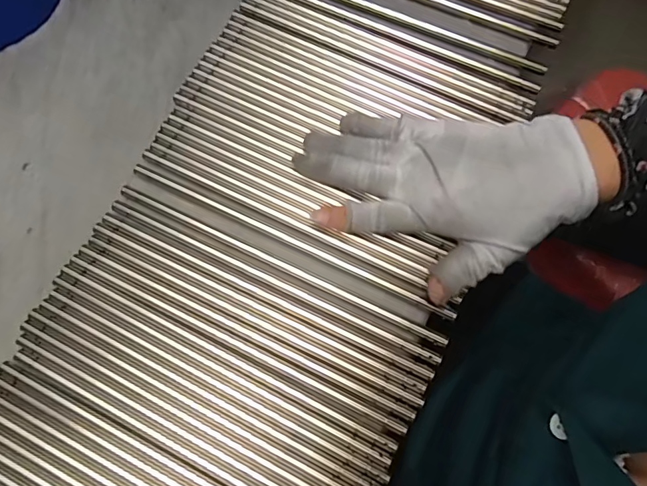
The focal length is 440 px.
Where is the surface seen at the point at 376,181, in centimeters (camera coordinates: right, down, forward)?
(3.4, -3.9, 28.5)

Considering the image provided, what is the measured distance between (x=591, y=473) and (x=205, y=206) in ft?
0.806

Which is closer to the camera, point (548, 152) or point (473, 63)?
point (548, 152)

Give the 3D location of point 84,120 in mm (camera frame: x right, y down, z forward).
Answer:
(-167, -85, 311)

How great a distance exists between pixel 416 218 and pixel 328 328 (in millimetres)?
87

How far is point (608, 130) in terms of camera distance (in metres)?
0.256

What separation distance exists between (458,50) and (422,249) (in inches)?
6.16

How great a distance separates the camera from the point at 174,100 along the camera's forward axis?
1.035 feet

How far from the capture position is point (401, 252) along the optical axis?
0.947 ft

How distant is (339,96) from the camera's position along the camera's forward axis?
1.045ft

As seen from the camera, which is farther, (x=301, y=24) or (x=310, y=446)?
(x=301, y=24)

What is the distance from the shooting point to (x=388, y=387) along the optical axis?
0.865ft

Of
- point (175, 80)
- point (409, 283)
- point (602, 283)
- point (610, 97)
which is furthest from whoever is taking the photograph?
point (610, 97)

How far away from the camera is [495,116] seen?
0.321 meters

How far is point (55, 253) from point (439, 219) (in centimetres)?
24.3

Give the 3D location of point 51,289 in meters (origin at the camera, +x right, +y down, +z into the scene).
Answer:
(-0.170, 0.029, 0.275)

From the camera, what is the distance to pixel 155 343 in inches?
10.50

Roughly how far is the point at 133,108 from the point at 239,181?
9.6 centimetres

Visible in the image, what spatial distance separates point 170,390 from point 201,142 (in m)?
0.163

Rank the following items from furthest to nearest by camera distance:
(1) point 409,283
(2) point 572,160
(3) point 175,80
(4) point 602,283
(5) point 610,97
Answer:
1. (5) point 610,97
2. (4) point 602,283
3. (3) point 175,80
4. (1) point 409,283
5. (2) point 572,160

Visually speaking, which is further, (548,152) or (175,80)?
(175,80)

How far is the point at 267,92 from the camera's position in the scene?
0.319m

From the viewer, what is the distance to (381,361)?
0.879ft
